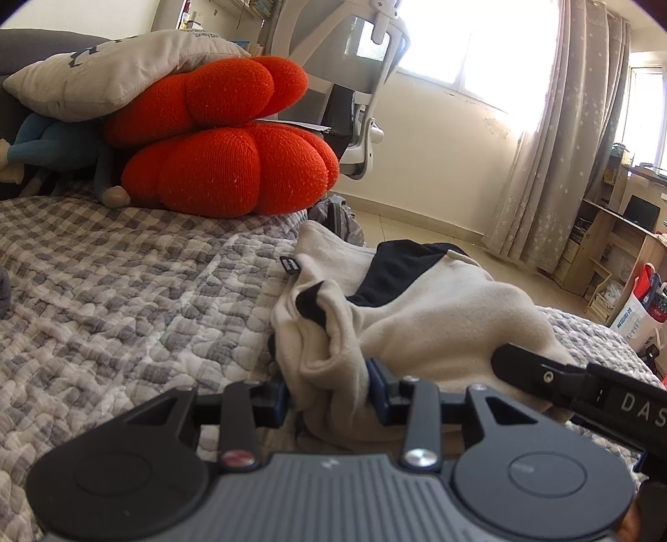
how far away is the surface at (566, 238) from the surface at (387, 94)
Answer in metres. ~1.666 m
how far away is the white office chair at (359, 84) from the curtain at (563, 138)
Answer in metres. ~1.694 m
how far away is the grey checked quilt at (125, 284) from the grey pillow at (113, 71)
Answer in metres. ~0.297 m
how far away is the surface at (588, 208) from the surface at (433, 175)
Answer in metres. ~1.267 m
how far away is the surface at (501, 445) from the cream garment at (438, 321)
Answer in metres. ~0.097 m
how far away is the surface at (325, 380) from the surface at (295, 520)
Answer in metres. ~0.080 m
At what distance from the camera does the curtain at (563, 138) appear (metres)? ~1.489 m
